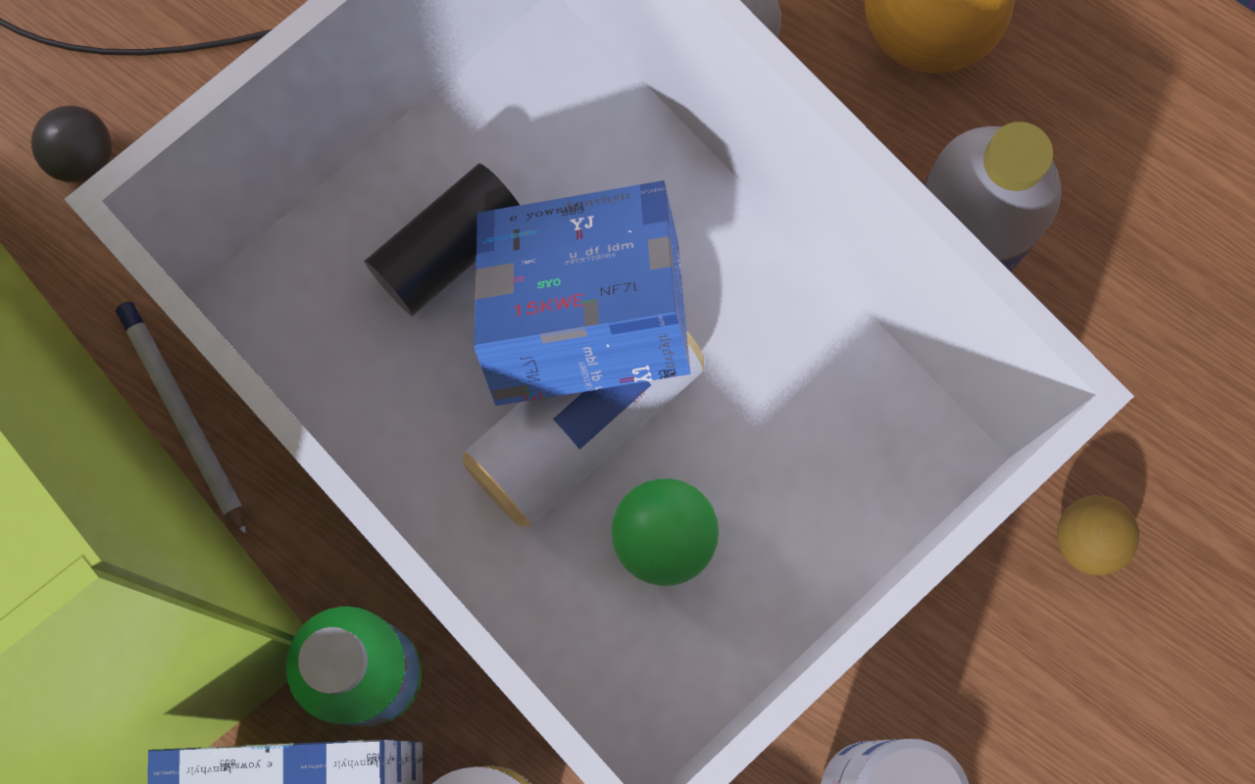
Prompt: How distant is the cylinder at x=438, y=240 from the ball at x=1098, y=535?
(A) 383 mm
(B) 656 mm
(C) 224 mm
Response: (A)

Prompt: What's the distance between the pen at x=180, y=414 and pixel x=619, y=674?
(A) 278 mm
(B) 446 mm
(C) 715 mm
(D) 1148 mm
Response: (A)

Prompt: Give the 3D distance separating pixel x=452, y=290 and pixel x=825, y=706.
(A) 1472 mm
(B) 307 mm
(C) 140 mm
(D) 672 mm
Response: (B)

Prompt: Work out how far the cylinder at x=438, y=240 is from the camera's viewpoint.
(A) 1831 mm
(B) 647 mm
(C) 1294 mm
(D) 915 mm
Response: (D)

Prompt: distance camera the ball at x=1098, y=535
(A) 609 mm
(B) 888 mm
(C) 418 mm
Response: (B)

